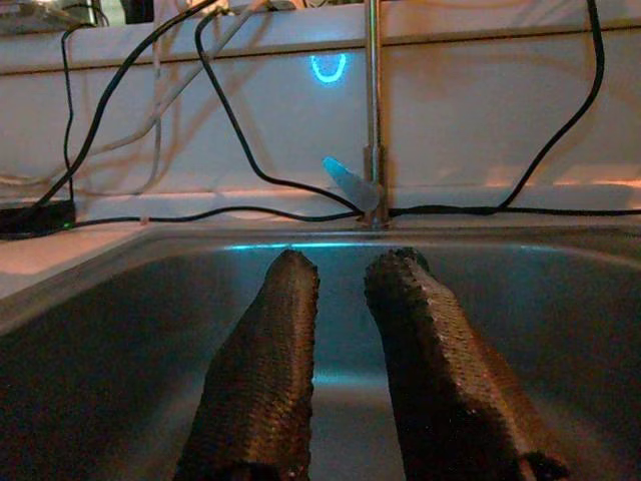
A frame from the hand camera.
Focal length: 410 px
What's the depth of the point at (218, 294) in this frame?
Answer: It's roughly 424 mm from the lens.
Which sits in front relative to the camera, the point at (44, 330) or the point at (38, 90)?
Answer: The point at (44, 330) is nearer.
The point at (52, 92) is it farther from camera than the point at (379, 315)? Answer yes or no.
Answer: Yes
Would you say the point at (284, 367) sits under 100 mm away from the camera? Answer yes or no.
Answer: Yes
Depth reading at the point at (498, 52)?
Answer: It's about 412 mm away.
